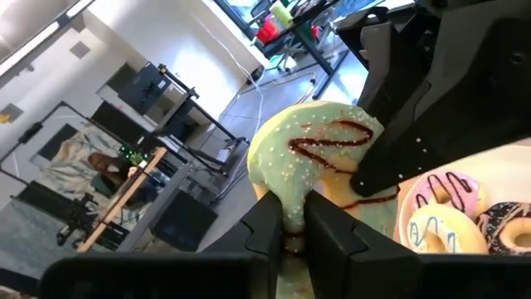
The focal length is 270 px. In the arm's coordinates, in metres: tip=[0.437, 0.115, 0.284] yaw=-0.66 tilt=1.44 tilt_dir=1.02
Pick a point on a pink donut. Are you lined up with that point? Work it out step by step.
Pink donut: at (452, 183)
Where the gripper would land if lowered straight down: (292, 198)
Gap right in the image: about 0.084 m
Gap up in the image: about 0.187 m
Image right, in the arm's axes = (cos(yaw), sin(yaw)) = (cos(-0.66), sin(-0.66)) = (0.790, -0.613)
Image up, in the arm's axes = (-sin(yaw), cos(yaw)) = (0.613, 0.790)
Move = gap right * image right + gap up * image up = 0.084 * (0.790, -0.613) + 0.187 * (0.613, 0.790) = (0.181, 0.096) m
Target = tip + move = (0.437, 0.115) + (0.181, 0.096) = (0.618, 0.211) m
Distance to move = sqrt(0.181^2 + 0.096^2) = 0.205 m
Lined up (within 0.02 m)? 0.205 >= 0.02, so no
